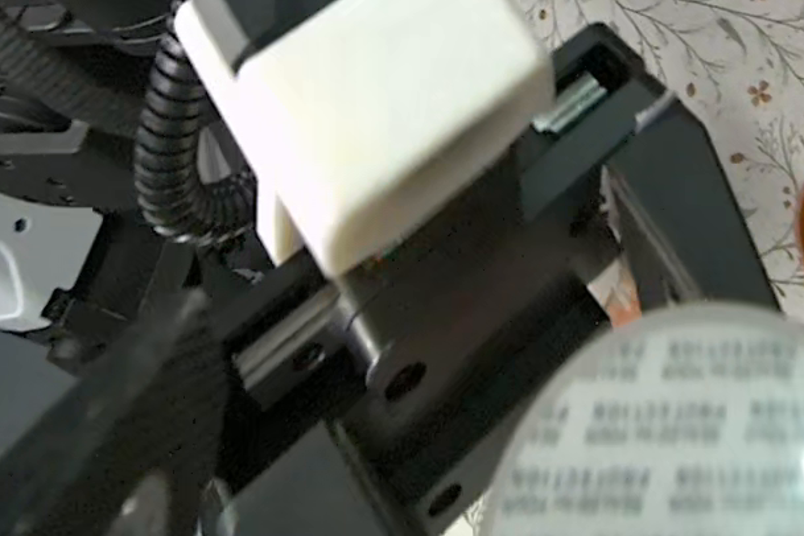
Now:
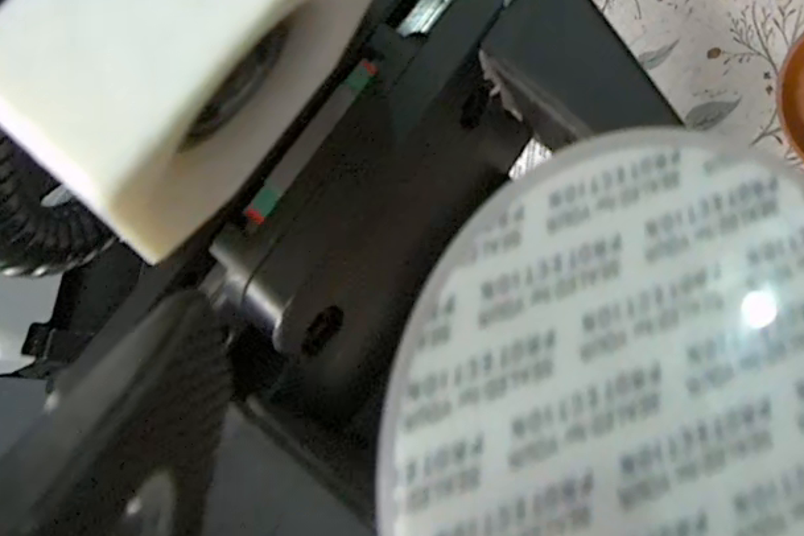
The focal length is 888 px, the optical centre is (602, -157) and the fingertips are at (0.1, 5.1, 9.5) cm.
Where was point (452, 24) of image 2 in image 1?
[583, 134]
